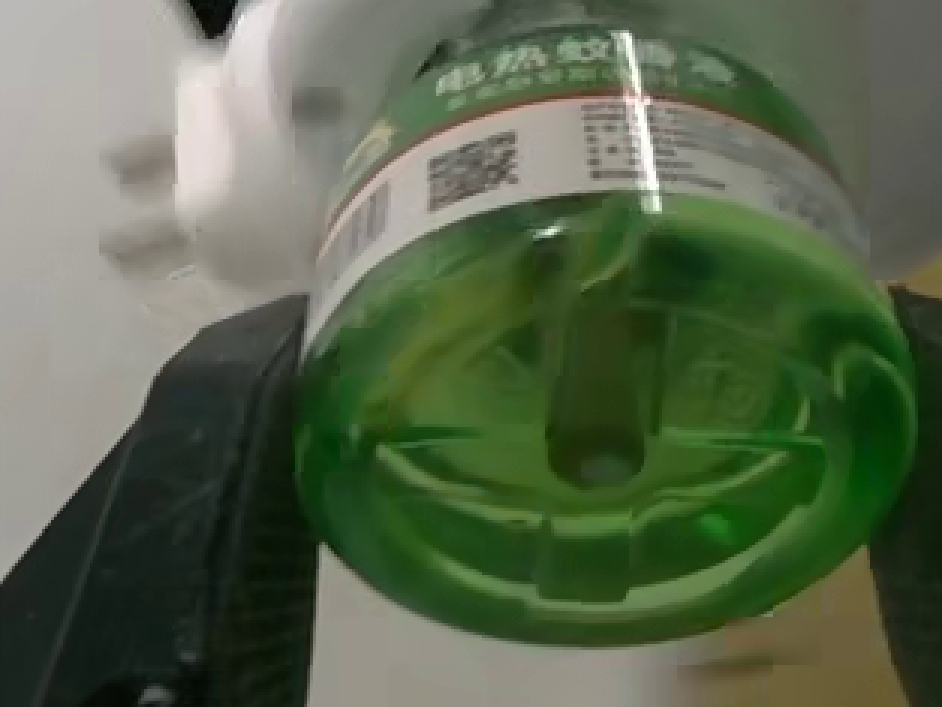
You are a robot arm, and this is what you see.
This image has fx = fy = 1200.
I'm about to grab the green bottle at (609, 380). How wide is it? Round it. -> The green bottle at (609, 380) has a width of 0.04 m.
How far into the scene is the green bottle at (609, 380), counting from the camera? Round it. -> The distance between the lens and the green bottle at (609, 380) is 0.08 m.
